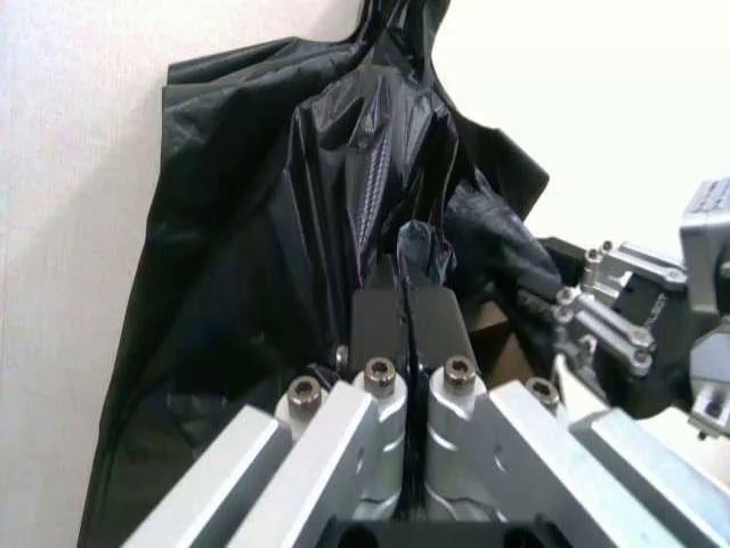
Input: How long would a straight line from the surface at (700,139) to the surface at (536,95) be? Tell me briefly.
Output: It's about 376 millimetres.
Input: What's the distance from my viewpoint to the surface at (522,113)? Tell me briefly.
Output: 380 millimetres, roughly.
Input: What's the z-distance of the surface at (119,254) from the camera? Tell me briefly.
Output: Somewhere near 249 millimetres.
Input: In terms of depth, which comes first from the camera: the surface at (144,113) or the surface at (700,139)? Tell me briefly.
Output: Should be the surface at (144,113).
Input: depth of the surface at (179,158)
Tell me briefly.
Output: Maybe 197 millimetres.
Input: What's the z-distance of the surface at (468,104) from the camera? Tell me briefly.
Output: 346 millimetres from the camera.
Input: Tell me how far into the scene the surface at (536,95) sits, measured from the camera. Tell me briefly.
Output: The depth is 381 millimetres.
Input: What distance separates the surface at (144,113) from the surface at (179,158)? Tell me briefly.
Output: I get 62 millimetres.
